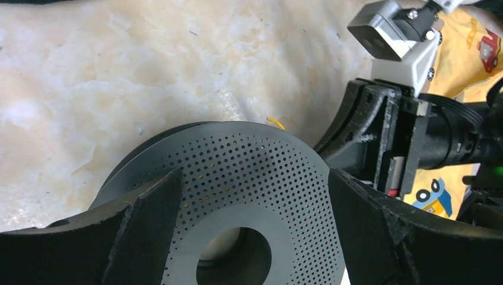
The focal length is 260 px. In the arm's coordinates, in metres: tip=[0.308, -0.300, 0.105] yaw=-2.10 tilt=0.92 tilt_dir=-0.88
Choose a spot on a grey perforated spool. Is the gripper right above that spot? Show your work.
Grey perforated spool: at (255, 174)
Spot straight below the gripper: (241, 171)
Offset right in the image ≈ 0.011 m
Offset up in the image ≈ -0.003 m
Image right, in the arm's axes = (cos(yaw), sin(yaw)) = (cos(-2.10), sin(-2.10)) = (-0.505, -0.863)
Image up, in the arm's axes = (-sin(yaw), cos(yaw)) = (0.863, -0.505)
Move = offset right × image right + offset up × image up = 0.011 × (-0.505, -0.863) + (-0.003) × (0.863, -0.505) = (-0.008, -0.008) m
Goal = tip + move = (0.308, -0.300) + (-0.008, -0.008) = (0.300, -0.308) m
Distance to move = √((-0.008)² + (-0.008)²) = 0.011 m
Lined up (within 0.02 m)? 0.011 < 0.02, so yes
